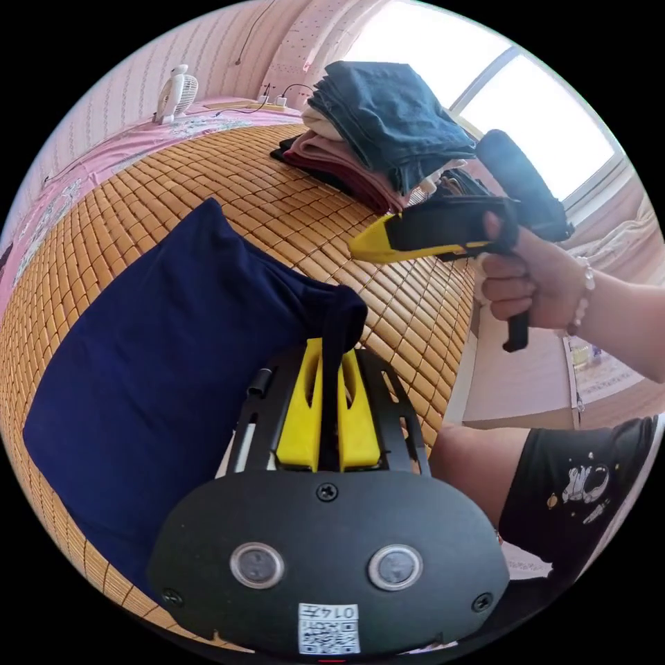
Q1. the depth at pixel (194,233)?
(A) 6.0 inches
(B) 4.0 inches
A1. (A) 6.0 inches

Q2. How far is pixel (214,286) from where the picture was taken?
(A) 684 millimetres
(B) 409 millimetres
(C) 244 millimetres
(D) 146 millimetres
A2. (D) 146 millimetres

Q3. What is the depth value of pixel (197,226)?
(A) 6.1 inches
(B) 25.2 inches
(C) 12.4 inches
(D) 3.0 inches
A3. (A) 6.1 inches

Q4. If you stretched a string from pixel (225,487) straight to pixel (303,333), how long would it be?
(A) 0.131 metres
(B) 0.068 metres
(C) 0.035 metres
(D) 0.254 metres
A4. (A) 0.131 metres

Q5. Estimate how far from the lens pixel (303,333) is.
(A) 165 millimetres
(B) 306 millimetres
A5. (A) 165 millimetres

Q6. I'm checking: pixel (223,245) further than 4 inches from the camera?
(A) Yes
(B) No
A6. (A) Yes

